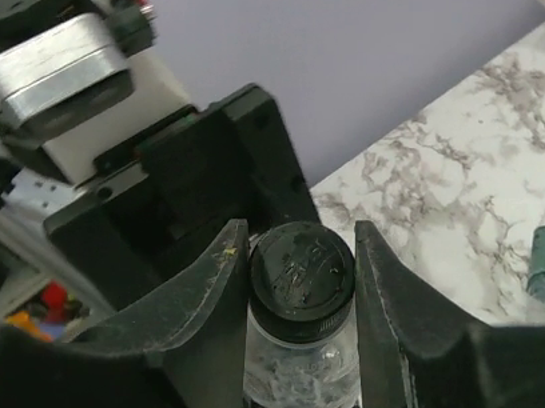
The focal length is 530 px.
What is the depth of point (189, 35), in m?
0.692
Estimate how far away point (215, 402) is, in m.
0.080
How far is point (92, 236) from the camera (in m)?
0.197
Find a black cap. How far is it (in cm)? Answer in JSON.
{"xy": [303, 275], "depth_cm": 13.4}
